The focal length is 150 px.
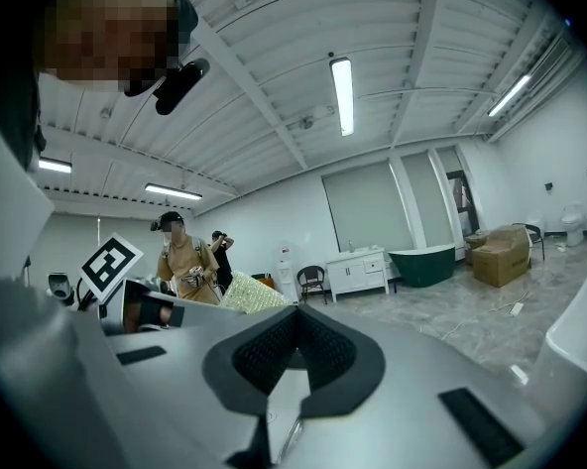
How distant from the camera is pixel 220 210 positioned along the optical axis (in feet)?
13.426

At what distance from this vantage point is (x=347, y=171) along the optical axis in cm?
308.7

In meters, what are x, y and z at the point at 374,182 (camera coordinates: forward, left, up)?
(2.888, -1.751, 1.120)

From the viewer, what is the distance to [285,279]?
3.053 metres

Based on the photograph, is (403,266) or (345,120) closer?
(345,120)

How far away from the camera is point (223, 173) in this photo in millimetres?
2875

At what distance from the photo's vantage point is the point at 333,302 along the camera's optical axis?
8.172 feet

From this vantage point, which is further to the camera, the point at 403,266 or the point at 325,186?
the point at 325,186

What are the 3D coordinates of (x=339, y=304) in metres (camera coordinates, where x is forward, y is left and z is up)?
(2.346, -0.780, -1.207)

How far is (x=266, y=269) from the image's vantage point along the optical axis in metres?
3.554

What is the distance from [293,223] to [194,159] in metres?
2.362

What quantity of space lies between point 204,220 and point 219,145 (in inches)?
115.97

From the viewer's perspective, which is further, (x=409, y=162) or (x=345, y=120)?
(x=409, y=162)

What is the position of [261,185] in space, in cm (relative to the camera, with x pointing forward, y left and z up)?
(348.4, 78.7, 117.9)

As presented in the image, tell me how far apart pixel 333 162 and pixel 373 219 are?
1.563 meters

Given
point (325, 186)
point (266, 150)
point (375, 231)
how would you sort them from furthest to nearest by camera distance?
1. point (325, 186)
2. point (375, 231)
3. point (266, 150)

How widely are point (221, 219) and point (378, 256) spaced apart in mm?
3998

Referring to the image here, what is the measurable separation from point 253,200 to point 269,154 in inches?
55.97

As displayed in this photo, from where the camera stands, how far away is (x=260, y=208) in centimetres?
366.5

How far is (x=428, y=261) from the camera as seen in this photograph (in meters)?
1.873

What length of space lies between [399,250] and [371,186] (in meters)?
1.472

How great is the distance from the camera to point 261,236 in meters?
3.621

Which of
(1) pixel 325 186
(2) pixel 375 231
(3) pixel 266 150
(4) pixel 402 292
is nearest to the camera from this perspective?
(4) pixel 402 292
